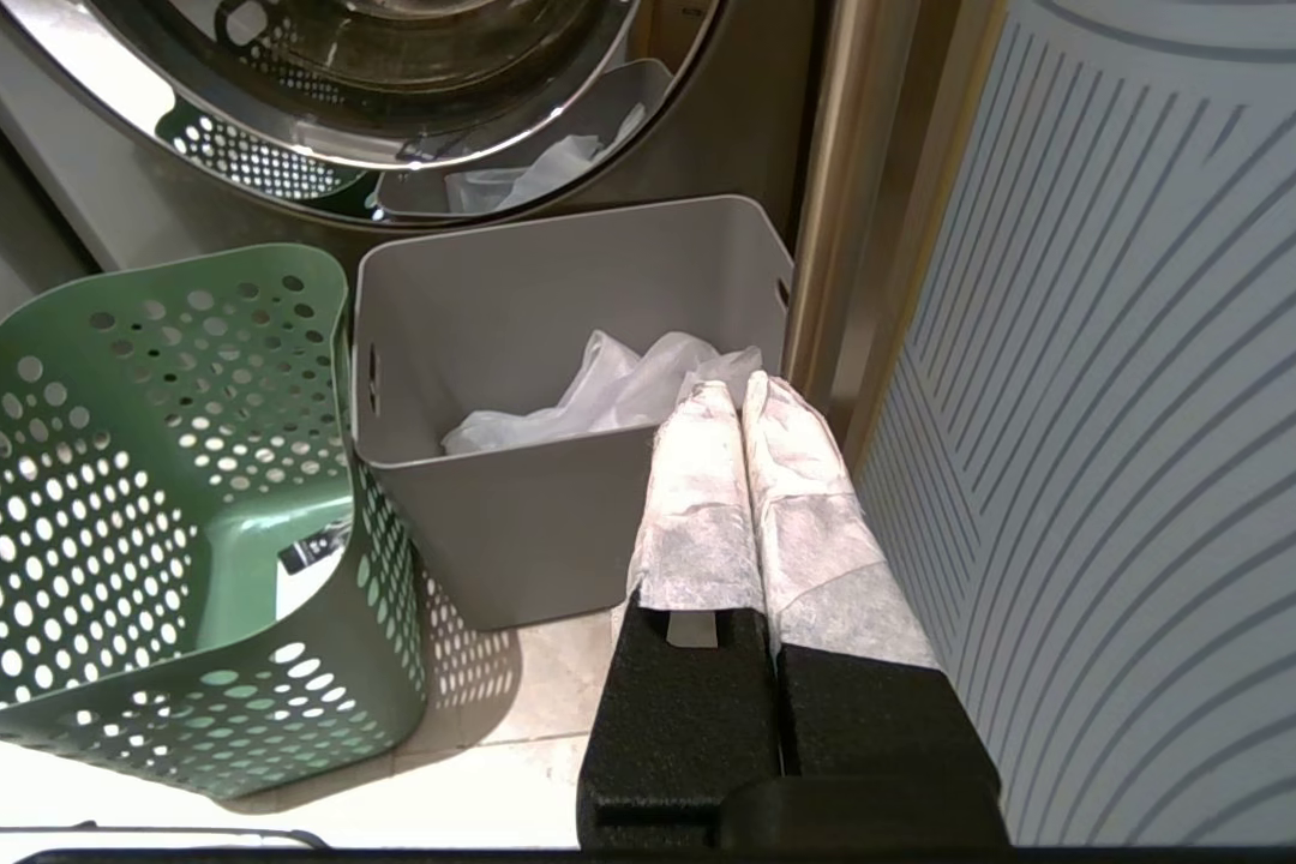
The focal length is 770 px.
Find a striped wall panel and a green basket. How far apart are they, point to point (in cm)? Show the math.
Striped wall panel: at (1164, 420), depth ≈ 21.7 cm
Green basket: at (144, 504), depth ≈ 72.8 cm
Difference in the image plane ≈ 64.8 cm
Depth difference = 72.8 - 21.7 = 51.1 cm
Total distance = √(difference in the image plane² + depth difference²) = √(64.8² + 51.1²) = 82.5 cm
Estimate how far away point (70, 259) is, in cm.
75.7
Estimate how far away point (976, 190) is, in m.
0.311
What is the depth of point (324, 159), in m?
0.629
